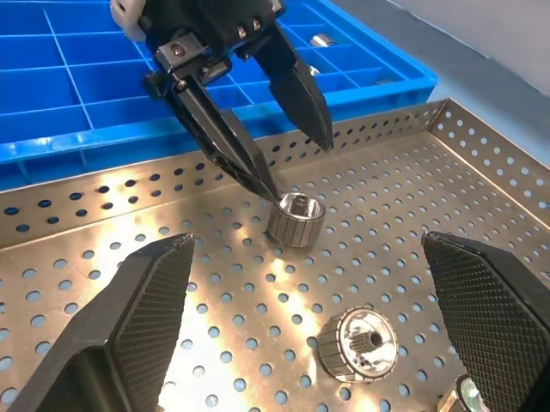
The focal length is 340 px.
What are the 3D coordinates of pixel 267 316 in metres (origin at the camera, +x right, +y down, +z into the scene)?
(-0.002, 0.067, 0.201)

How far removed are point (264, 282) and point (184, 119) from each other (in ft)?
0.358

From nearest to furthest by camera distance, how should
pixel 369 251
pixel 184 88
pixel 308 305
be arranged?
pixel 184 88 < pixel 308 305 < pixel 369 251

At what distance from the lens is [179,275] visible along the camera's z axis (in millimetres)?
89

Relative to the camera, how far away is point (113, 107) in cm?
24.6

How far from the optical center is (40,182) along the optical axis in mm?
185

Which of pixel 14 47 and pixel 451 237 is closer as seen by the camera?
pixel 451 237

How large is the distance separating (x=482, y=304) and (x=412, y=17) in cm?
69.5

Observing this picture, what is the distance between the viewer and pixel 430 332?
21.5 cm

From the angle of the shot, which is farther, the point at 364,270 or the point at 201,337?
the point at 364,270

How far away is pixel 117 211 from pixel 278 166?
0.128 metres

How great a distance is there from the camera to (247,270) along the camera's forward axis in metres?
0.218

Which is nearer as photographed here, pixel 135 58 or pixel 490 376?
pixel 490 376

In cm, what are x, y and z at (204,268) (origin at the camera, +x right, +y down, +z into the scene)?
(-4.2, 4.1, 21.4)

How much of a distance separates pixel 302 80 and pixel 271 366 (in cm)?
16.8

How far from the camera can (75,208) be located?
0.204 m

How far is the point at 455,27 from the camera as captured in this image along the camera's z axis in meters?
0.586

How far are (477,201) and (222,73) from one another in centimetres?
26.4

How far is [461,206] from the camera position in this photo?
12.01 inches

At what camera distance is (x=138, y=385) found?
65mm

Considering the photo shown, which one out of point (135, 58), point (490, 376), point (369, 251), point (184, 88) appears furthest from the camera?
point (135, 58)

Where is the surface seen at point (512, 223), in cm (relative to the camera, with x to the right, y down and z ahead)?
(21.6, 1.8, 30.3)

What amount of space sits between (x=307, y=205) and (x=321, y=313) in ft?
0.234
